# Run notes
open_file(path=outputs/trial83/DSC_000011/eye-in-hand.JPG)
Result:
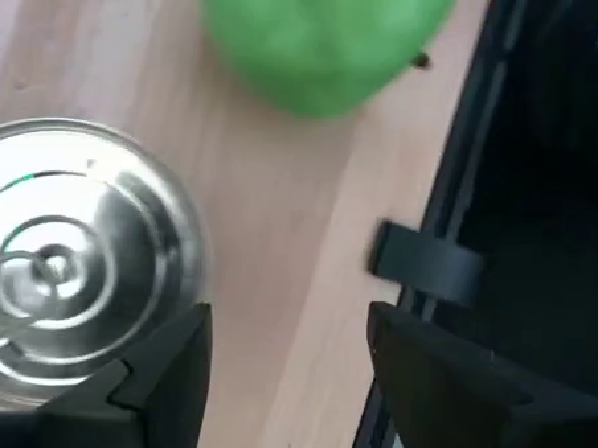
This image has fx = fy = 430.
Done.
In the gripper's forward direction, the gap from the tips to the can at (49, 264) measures 19 millimetres.
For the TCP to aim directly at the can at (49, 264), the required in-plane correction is 69 millimetres left and 6 millimetres up.
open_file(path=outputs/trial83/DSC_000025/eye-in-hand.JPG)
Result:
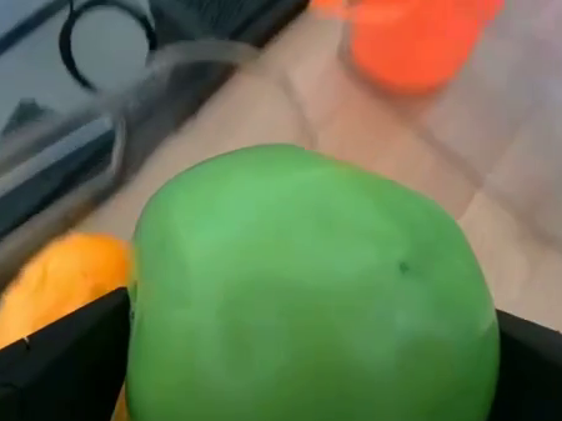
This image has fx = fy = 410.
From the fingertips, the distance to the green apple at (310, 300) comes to 45 millimetres.
